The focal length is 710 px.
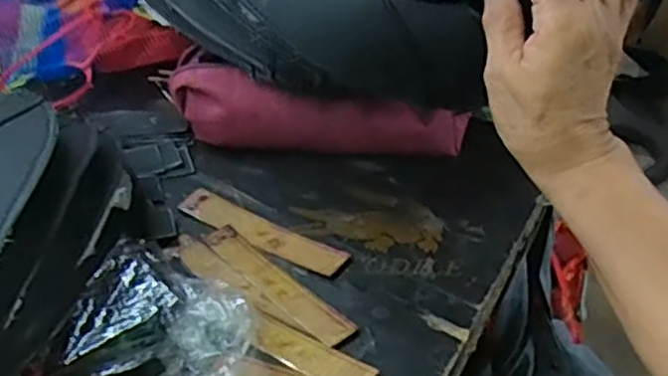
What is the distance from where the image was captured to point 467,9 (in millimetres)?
414

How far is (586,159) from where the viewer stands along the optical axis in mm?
377

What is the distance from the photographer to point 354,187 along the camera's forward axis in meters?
0.53

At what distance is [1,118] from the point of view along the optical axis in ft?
1.30

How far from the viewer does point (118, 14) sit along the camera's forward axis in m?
0.56

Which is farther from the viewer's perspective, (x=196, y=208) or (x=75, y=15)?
(x=75, y=15)

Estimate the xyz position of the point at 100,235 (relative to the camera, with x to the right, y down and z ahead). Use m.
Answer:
(-0.137, 0.028, 0.416)

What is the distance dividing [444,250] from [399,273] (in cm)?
3.8

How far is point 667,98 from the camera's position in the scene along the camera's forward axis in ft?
5.64

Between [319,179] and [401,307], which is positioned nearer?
[401,307]

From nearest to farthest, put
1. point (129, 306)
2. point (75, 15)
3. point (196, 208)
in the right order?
point (129, 306) → point (196, 208) → point (75, 15)

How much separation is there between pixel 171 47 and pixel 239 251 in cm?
19.5

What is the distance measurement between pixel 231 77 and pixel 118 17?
0.378ft

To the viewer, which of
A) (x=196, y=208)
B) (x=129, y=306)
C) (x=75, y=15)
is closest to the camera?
(x=129, y=306)

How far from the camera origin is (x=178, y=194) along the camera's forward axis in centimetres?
51.6

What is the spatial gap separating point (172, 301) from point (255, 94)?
0.18 metres

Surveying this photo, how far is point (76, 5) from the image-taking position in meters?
0.57

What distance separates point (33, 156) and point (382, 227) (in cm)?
23.9

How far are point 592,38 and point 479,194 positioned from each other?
0.18 m

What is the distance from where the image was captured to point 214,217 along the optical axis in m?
0.50

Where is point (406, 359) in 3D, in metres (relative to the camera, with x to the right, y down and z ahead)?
(0.044, 0.105, 0.432)

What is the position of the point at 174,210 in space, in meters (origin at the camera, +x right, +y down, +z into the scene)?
(-0.113, 0.016, 0.501)
